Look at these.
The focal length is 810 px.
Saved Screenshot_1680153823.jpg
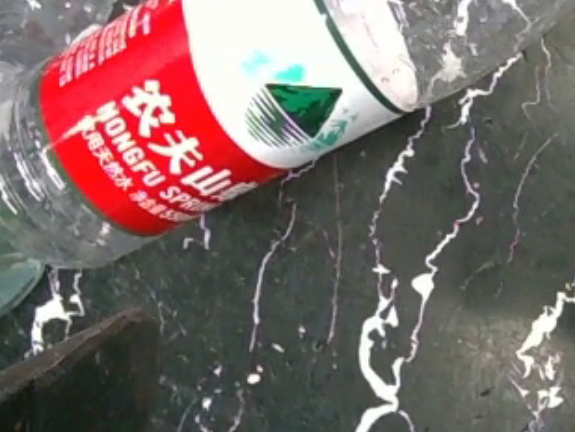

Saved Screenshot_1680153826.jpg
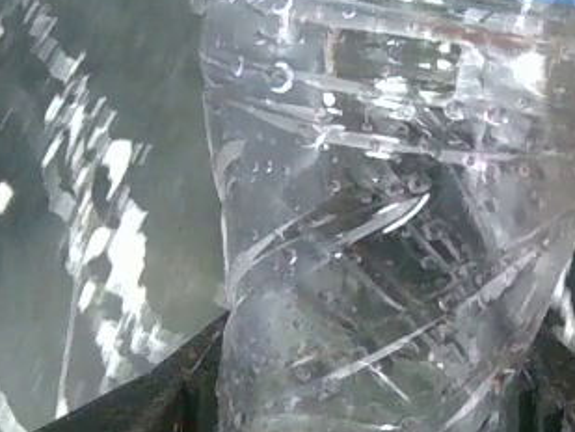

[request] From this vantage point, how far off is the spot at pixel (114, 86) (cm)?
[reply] Approx. 19.2 cm.
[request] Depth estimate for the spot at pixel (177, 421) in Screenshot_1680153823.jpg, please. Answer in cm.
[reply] Approx. 30.2 cm.
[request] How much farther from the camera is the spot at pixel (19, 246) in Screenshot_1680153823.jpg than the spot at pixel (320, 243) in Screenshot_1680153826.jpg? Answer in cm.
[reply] 15.2 cm.
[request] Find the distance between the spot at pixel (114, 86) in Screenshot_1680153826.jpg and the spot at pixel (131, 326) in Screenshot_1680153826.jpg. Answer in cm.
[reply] Approx. 6.0 cm.
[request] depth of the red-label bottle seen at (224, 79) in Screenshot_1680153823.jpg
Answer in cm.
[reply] Approx. 21.3 cm.
